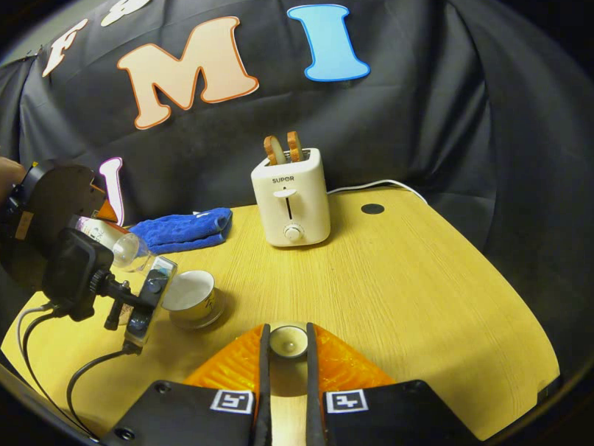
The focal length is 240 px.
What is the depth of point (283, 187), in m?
0.386
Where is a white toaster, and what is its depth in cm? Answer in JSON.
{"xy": [291, 193], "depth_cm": 37.5}
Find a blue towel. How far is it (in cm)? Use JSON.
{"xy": [176, 232], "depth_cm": 56.8}
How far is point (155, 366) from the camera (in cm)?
22.3
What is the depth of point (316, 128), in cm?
56.4
